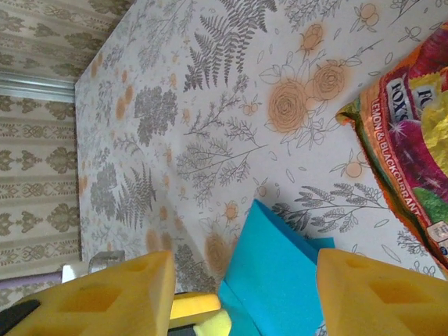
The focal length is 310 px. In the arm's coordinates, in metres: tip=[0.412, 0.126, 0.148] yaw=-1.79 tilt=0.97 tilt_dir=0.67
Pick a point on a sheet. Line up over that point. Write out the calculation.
Sheet: pixel (283, 273)
Going straight down, the gripper lands at: (394, 225)
Gap right in the image ≈ -0.090 m
Gap up in the image ≈ -0.046 m
Image right, in the arm's axes = (cos(yaw), sin(yaw)) = (cos(-1.79), sin(-1.79)) = (-0.217, -0.976)
Image up, in the arm's axes = (-sin(yaw), cos(yaw)) = (0.976, -0.217)
Move = gap right * image right + gap up * image up = -0.090 * (-0.217, -0.976) + (-0.046) * (0.976, -0.217) = (-0.025, 0.098) m
New position = tip + move = (0.412, 0.126) + (-0.025, 0.098) = (0.387, 0.224) m
Length of the move = sqrt((-0.025)^2 + 0.098^2) = 0.101 m
Lined up to begin with (within 0.02 m)? 0.101 >= 0.02, so no
